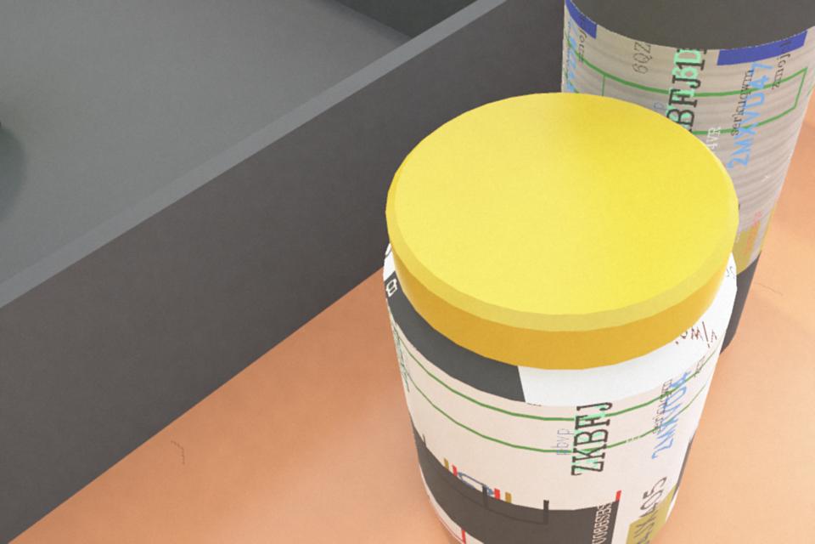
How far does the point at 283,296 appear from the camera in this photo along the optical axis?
0.850 ft

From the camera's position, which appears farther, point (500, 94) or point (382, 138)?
point (500, 94)

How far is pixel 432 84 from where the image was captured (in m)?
0.257

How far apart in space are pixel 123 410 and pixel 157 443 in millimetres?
19

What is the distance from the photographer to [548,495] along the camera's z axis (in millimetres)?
167

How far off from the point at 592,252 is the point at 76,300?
136 mm

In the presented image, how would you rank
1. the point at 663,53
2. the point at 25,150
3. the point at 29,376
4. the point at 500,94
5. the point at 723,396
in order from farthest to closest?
the point at 25,150
the point at 500,94
the point at 723,396
the point at 29,376
the point at 663,53

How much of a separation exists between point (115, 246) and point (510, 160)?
0.354 ft

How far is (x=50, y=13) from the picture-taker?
449mm

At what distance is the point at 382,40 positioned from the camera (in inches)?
15.33

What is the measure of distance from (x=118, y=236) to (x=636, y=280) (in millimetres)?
133

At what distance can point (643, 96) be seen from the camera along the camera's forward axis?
0.174 m

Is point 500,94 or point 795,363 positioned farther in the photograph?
point 500,94

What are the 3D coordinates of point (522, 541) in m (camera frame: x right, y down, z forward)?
(0.027, 0.064, 0.187)

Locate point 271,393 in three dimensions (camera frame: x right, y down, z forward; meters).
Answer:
(-0.044, 0.039, 0.256)

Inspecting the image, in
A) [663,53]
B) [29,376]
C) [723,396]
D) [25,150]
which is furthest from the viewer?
[25,150]

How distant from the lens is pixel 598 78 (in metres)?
0.180

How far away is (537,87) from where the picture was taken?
11.79 inches

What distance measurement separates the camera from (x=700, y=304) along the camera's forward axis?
0.455ft

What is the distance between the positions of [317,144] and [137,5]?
0.267 meters

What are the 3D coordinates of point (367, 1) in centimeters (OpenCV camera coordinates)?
(-2.0, -13.7, 39.9)

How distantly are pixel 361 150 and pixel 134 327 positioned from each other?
0.087 m

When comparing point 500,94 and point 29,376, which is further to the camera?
point 500,94
